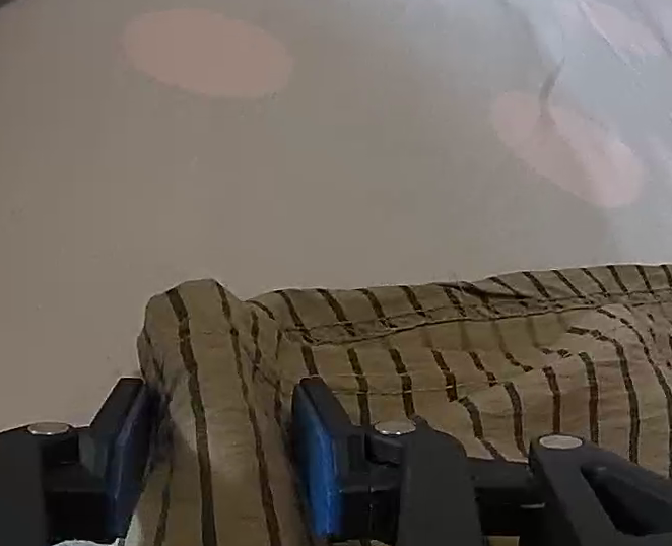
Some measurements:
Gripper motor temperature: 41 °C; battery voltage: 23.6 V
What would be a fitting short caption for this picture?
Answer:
Gripper at a fold of striped cloth
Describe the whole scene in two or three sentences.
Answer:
A black gripper with blue pads reaches in from the bottom of the view, with a fold of tan, dark-striped cloth between its jaws. The cloth lies on a pale fabric surface with large pinkish spots, which looks like a bed sheet.
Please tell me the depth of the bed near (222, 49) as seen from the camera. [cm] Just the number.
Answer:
28.5
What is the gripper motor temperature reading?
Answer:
41 °C
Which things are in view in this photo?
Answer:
Striped cloth, spotted pale fabric, gripper jaws
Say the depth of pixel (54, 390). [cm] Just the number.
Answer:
16.2
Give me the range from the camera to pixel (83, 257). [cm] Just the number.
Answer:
19.2
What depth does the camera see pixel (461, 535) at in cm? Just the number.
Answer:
7.9
